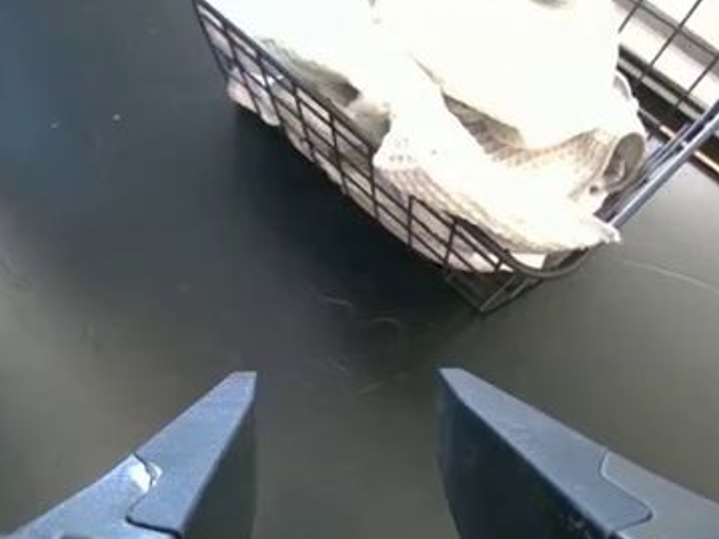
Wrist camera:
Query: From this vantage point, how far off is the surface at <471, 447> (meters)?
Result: 0.093 meters.
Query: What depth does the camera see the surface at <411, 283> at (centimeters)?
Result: 42.7 centimeters.
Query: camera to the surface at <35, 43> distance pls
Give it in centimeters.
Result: 48.7 centimeters.
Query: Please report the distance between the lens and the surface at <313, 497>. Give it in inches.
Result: 14.3 inches.
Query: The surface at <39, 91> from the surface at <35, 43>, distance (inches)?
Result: 1.9 inches.
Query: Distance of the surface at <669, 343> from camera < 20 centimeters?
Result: Nope.
